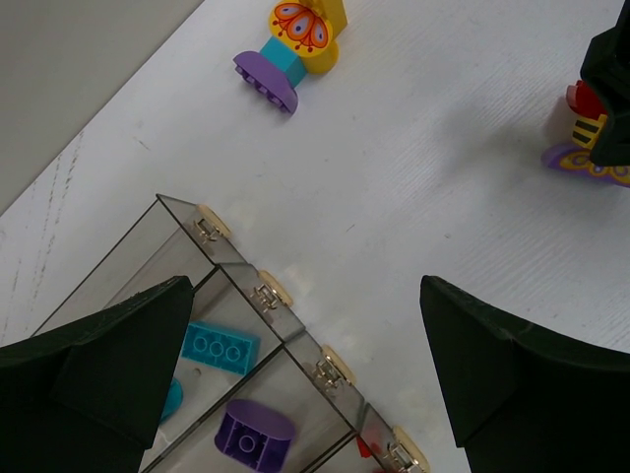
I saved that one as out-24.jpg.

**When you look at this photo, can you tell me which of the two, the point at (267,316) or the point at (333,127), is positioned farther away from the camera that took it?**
point at (333,127)

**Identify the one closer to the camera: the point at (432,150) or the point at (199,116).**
point at (432,150)

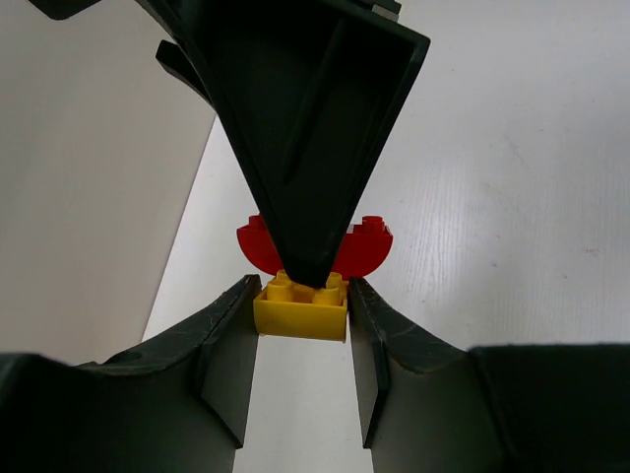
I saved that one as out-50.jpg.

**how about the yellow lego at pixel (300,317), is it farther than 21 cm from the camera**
no

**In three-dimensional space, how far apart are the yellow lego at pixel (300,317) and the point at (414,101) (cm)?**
45.7

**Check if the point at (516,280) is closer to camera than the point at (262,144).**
no

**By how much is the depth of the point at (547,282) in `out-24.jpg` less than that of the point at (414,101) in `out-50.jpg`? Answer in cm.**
20.7

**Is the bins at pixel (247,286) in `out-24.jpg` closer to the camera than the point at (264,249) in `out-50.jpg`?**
no

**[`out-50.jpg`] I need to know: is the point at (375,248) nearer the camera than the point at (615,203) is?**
yes

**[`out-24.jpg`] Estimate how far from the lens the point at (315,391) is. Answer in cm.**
33.9

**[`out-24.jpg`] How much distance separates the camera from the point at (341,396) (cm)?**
29.1

